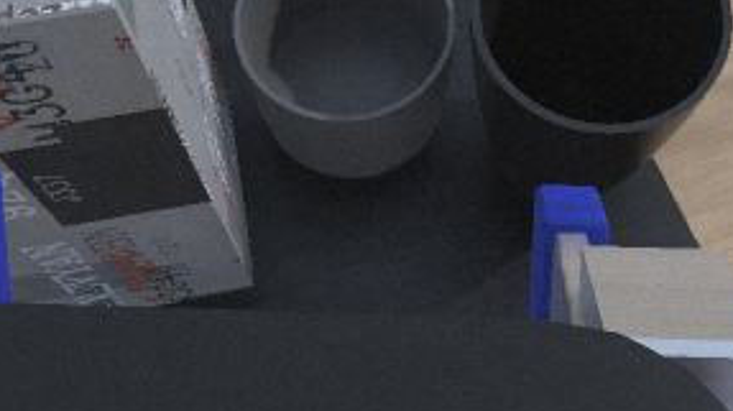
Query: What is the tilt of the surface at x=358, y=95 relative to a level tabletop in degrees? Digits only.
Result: 0
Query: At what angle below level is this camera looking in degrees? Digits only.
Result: 71
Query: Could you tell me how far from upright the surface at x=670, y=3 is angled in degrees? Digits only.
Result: 5
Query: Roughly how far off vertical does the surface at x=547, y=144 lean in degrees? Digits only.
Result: 4
